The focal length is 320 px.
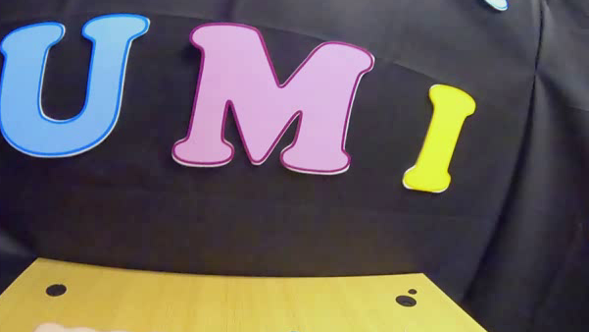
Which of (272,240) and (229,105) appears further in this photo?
(272,240)

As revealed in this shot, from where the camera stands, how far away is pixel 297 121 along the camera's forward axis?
23.78 inches

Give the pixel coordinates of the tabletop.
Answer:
(330, 315)

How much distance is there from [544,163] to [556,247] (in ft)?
0.867

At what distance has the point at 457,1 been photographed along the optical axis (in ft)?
1.886

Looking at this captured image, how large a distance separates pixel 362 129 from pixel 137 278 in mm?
645

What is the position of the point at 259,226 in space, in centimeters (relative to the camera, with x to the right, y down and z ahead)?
(-7.8, 14.7, 66.6)

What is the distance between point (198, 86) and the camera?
546 millimetres

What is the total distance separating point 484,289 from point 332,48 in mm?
881

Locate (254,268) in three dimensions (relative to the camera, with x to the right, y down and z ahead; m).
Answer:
(-0.100, 0.273, 0.705)

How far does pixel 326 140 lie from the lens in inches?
24.62

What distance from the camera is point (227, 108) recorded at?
1.865ft

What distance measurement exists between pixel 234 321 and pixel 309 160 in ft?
1.308

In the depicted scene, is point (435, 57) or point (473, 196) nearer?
point (435, 57)

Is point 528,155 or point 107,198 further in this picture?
point 528,155

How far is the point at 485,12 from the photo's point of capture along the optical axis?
1.951ft

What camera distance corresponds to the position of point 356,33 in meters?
0.573

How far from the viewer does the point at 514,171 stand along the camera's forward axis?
0.729 metres
